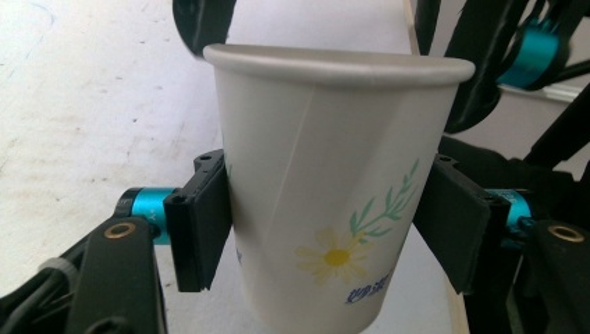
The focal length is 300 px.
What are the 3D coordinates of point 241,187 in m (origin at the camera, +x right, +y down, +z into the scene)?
(-0.014, 0.005, 0.080)

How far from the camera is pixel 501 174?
32.3 cm

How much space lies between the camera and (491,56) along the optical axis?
7.6cm

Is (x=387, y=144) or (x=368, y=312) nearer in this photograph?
(x=387, y=144)

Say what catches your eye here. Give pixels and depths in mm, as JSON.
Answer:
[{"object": "paper cup", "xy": [334, 188], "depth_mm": 67}]

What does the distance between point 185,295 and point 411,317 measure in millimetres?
114

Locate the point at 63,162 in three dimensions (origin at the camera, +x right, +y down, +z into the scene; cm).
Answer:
(-14.2, -0.3, 18.4)

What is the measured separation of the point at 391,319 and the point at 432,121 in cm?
12.2

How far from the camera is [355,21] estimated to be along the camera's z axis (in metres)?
0.279

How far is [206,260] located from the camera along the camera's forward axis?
0.261ft

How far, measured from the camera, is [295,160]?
2.56 inches

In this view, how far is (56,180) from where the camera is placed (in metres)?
0.178

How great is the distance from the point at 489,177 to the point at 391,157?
31.6 centimetres

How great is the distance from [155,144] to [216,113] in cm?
4.5

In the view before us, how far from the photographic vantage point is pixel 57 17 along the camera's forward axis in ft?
0.836

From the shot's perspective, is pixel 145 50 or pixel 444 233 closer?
pixel 444 233

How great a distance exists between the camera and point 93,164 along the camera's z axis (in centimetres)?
18.4
